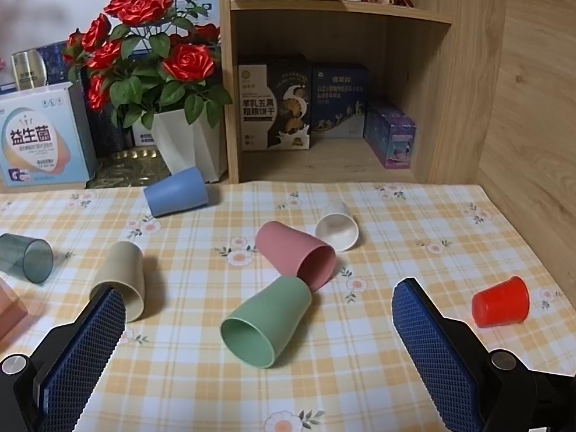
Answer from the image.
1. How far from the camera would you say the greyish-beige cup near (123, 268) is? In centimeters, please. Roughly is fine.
Looks like 43cm.
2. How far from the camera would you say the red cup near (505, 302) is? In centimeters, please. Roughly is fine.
Looks like 37cm.
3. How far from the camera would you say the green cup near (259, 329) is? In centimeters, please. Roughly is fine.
Looks like 34cm.
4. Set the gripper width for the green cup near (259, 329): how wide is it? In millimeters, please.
About 64mm across.
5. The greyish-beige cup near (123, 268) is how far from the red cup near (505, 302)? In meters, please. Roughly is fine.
It comes to 0.49m.
